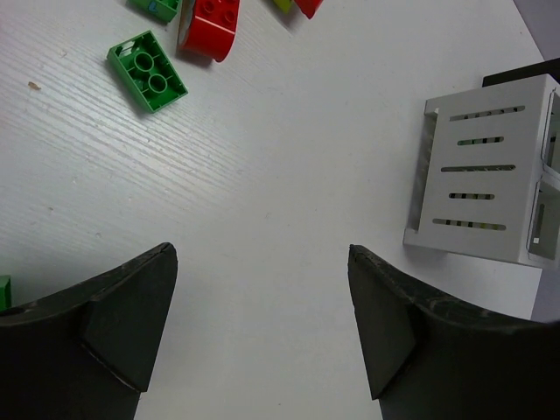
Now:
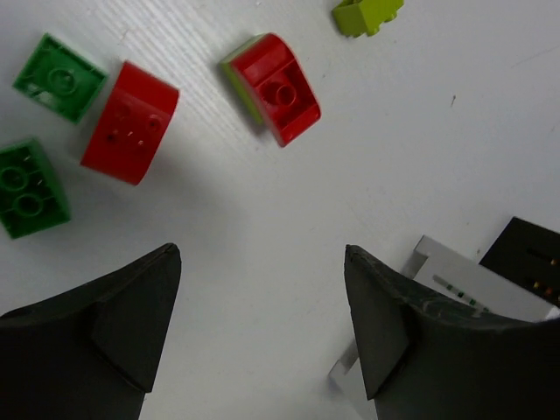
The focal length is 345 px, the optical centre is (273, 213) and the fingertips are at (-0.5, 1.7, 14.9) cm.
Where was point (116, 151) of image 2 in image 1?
[213, 21]
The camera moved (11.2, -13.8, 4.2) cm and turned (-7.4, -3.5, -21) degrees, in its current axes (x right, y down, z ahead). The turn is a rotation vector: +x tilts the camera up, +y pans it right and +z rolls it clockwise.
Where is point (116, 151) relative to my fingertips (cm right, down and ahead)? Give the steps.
Same point in image 1: (213, 21)
Lens distortion: small
With the camera's turn undone = (213, 21) rotated by (7.4, 3.5, 21) degrees = (317, -47)
Disparity in x = 317 − 116 = 201 px
Pixels from centre = 317 − 273 = 44 px
Depth = (focal length × move right − pixels from centre × move ahead) ÷ disparity = (345 × 11.2 − 44 × 4.2) ÷ 201 = (3864 − 184.8) ÷ 201 = 3679.2 ÷ 201 = 18.3 cm
Right of the camera = (x − centre x) × depth ÷ focal length = (116 − 273) × 18.3 ÷ 345 = -8.3 cm
Down from the camera = (y − centre y) × depth ÷ focal length = (151 − 213) × 18.3 ÷ 345 = -3.3 cm
Offset = (right, down, depth) − fingertips = (-8.3, -3.3, 18.3) − (-0.5, 1.7, 14.9) = (-7.8, -5.0, 3.4) cm
Between the fingers? no
